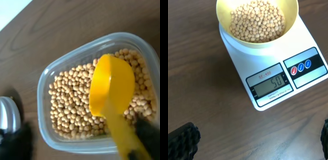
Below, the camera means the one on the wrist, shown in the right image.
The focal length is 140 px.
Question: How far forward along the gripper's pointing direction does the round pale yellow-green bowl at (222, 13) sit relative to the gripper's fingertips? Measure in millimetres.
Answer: approximately 165 millimetres

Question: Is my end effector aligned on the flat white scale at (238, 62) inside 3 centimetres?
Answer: no

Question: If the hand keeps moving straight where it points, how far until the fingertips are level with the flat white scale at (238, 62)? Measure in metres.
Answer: approximately 0.168 metres

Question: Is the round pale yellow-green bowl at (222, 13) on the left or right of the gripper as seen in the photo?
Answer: left

